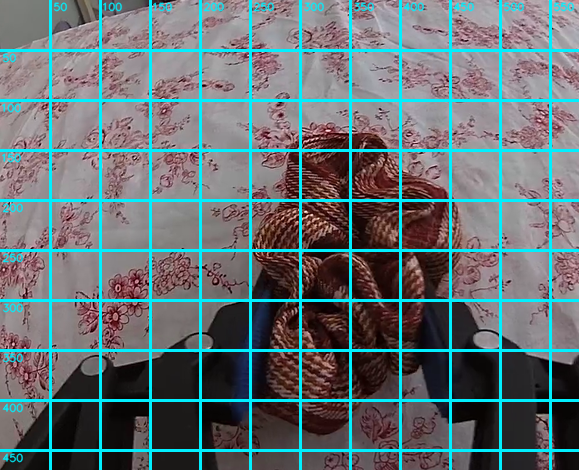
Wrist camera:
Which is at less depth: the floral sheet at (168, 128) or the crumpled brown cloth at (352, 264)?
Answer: The crumpled brown cloth is the nearer one.
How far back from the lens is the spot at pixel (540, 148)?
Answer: Maybe 151 mm.
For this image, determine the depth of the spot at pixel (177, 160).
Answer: I'd say 173 mm.
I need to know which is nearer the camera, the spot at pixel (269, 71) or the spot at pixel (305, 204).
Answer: The spot at pixel (305, 204), I think.
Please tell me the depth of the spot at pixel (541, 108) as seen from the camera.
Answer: About 166 mm from the camera.
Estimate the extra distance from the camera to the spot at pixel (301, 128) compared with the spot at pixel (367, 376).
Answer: by 79 mm
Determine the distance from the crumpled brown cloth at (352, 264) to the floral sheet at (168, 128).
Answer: ~137 mm
